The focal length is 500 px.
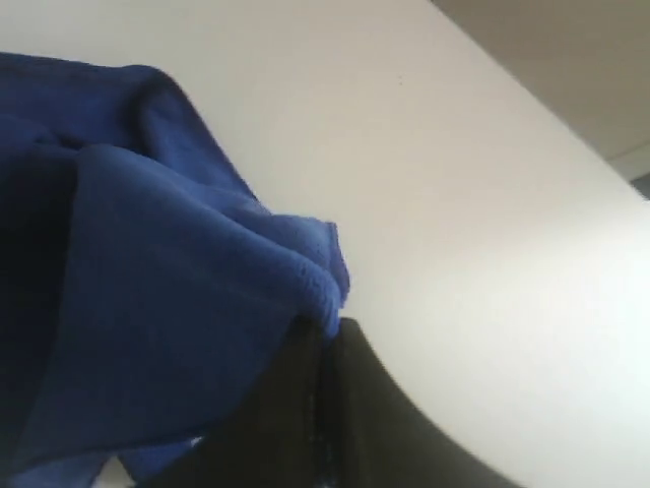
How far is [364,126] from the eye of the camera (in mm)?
400

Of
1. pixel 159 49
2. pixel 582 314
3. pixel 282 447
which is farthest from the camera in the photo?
pixel 582 314

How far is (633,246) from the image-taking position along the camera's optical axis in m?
0.454

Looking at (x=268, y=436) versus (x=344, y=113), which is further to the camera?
(x=344, y=113)

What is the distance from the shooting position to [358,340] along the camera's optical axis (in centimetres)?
10.3

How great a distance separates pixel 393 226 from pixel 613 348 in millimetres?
215

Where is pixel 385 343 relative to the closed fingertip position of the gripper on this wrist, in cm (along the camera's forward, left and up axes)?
(23.5, -4.4, -5.3)

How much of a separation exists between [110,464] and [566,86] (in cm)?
45.9

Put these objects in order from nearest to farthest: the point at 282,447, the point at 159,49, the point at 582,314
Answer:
the point at 282,447 → the point at 159,49 → the point at 582,314

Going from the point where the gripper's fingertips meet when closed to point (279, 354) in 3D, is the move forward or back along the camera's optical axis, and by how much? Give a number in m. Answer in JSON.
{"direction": "back", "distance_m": 0.025}

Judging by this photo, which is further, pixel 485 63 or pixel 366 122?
pixel 485 63

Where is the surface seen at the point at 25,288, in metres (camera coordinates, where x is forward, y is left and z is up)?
(0.260, 0.153, -0.034)

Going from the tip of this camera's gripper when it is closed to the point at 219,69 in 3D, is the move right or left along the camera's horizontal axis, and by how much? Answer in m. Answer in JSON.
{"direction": "left", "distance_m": 0.077}

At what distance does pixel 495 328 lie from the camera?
1.268 feet

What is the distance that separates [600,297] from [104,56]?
17.00 inches

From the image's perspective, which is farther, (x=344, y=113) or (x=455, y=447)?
(x=344, y=113)

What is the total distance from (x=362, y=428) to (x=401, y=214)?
12.68 inches

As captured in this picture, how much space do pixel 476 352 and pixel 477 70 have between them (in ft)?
0.812

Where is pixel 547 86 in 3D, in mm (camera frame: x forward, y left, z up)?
(465, -206, 125)

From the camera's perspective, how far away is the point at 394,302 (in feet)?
1.200

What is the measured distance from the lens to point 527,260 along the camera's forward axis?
16.28 inches

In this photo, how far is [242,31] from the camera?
15.30 inches

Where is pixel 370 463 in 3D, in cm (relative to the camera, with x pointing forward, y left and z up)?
(6.4, -0.6, -3.0)

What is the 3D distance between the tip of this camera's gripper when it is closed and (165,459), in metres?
0.158

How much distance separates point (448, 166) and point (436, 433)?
361mm

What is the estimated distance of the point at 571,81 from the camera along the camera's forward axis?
457 mm

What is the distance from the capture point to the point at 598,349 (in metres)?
0.412
